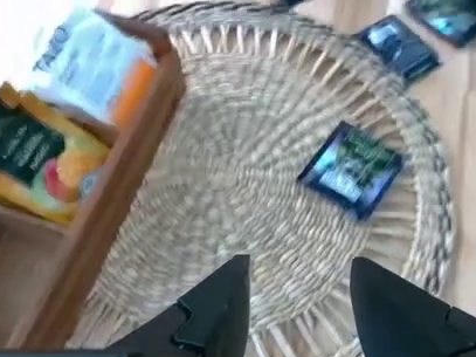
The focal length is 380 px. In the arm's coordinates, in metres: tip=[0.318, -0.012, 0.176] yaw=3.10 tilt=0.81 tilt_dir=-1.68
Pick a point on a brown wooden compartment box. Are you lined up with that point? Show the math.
Brown wooden compartment box: at (49, 231)
Going straight down, the gripper lands at: (271, 347)
Gap right in the picture: about -0.142 m
Gap up in the picture: about 0.062 m
Picture right, in the arm's axes = (cos(yaw), sin(yaw)) = (cos(3.10), sin(3.10)) = (-0.999, 0.042)
Picture up, in the arm's axes = (-sin(yaw), cos(yaw)) = (-0.042, -0.999)
Move = gap right * picture right + gap up * picture up = -0.142 * (-0.999, 0.042) + 0.062 * (-0.042, -0.999) = (0.139, -0.068) m
New position = tip + move = (0.318, -0.012) + (0.139, -0.068) = (0.457, -0.080) m
Length of the move = sqrt(0.139^2 + (-0.068)^2) = 0.155 m
Lined up (within 0.02 m)? 0.155 >= 0.02, so no
